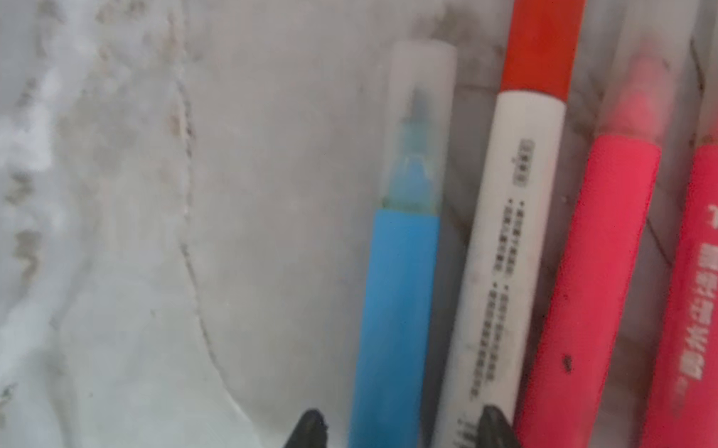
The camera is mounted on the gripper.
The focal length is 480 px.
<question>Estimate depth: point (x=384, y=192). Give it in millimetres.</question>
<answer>It's roughly 111 mm from the lens.</answer>
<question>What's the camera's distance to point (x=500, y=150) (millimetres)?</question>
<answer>Roughly 102 mm from the viewpoint.</answer>
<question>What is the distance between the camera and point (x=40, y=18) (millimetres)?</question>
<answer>118 mm, roughly.</answer>
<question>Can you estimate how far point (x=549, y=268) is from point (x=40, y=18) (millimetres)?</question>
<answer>roughly 135 mm</answer>
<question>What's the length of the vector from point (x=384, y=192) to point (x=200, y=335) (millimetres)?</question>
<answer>Close to 54 mm.</answer>
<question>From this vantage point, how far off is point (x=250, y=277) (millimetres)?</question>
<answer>119 mm from the camera.</answer>
